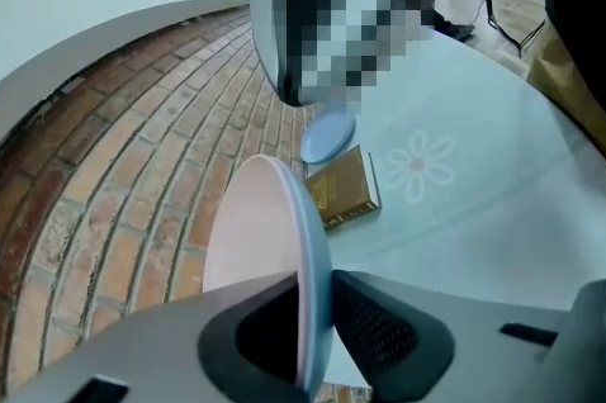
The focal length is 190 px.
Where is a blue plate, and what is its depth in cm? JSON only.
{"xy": [330, 136], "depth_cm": 69.7}
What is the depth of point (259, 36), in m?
0.09
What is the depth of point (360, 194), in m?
0.42
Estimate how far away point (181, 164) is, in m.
0.39
